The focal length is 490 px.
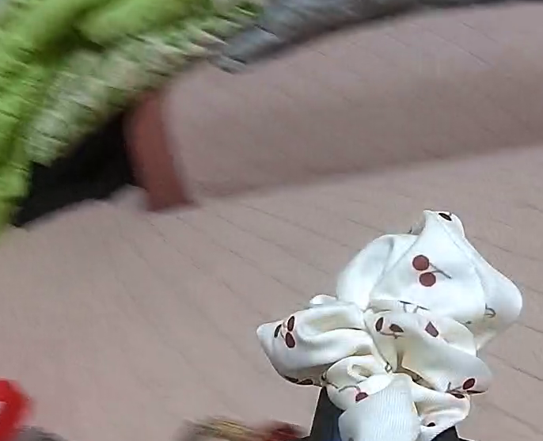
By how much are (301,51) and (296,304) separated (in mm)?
376

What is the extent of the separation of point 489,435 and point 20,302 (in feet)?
1.769

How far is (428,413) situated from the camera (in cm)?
10.3

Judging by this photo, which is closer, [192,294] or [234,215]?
[192,294]

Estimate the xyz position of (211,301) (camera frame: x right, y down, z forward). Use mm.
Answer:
(-53, 69, 421)

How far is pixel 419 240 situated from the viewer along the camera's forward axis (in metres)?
0.129

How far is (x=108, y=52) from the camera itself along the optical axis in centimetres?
70.2

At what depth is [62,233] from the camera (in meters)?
0.690

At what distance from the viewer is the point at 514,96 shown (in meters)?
0.542

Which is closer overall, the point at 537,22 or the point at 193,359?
the point at 193,359

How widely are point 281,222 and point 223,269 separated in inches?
3.72

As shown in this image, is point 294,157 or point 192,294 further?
point 294,157

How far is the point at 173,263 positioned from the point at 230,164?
0.197m

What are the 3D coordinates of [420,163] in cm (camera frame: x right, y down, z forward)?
(18.8, -7.5, 60.0)

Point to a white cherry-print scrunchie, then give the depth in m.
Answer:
[393, 325], 0.116 m

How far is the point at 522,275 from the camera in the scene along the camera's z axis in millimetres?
324

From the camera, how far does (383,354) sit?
116mm

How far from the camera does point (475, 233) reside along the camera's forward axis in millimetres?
392
